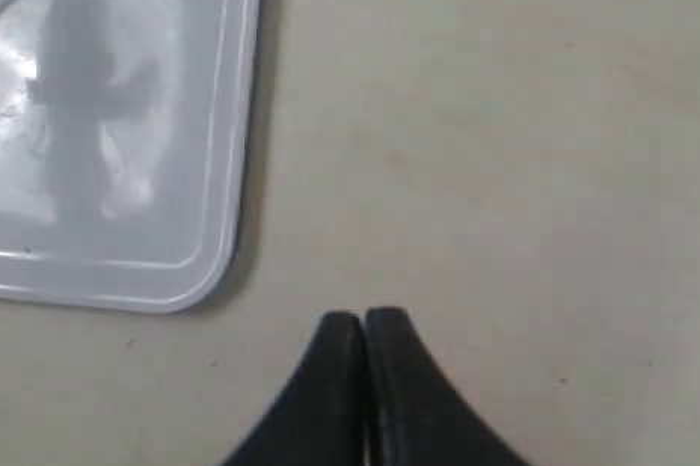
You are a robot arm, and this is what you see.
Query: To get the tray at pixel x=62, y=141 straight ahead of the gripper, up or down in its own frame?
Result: Down.
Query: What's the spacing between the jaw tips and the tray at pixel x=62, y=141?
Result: 10.3 inches.
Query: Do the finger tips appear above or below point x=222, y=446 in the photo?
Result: Above.
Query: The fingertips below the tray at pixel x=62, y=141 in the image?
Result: Yes.
